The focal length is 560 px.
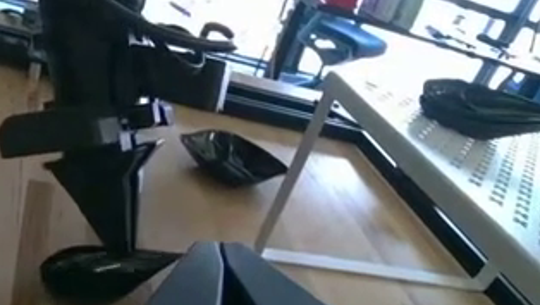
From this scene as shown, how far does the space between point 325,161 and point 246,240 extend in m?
0.244

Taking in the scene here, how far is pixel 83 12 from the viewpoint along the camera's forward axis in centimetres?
29.3

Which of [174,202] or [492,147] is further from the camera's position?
[174,202]

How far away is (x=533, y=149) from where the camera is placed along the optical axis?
1.257 feet

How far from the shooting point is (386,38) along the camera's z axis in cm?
356.4

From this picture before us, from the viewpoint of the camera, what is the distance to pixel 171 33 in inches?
12.00

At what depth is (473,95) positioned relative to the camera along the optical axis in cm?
36.7

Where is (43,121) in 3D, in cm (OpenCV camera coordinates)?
(-11.0, -1.5, 25.7)

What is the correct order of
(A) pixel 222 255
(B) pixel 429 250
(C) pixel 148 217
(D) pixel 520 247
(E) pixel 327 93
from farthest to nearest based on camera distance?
(B) pixel 429 250, (C) pixel 148 217, (E) pixel 327 93, (D) pixel 520 247, (A) pixel 222 255

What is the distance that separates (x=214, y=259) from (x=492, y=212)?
0.190m

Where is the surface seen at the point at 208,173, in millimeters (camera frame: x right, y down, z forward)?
(-60, 20, 532)

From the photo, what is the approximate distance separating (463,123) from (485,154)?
0.029m

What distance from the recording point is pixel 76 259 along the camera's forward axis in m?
0.320

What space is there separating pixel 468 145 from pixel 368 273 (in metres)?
0.182

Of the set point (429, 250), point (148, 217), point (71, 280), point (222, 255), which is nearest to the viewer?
point (222, 255)

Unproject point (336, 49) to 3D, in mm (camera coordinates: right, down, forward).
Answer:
(385, -631, 3553)

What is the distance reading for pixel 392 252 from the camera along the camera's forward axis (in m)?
0.539

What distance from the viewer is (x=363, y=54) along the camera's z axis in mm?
3541

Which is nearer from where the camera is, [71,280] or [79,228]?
[71,280]

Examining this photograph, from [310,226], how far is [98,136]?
291 mm

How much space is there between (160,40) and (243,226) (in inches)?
8.34

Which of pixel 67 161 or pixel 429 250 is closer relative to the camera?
pixel 67 161

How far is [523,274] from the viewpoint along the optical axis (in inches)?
8.94
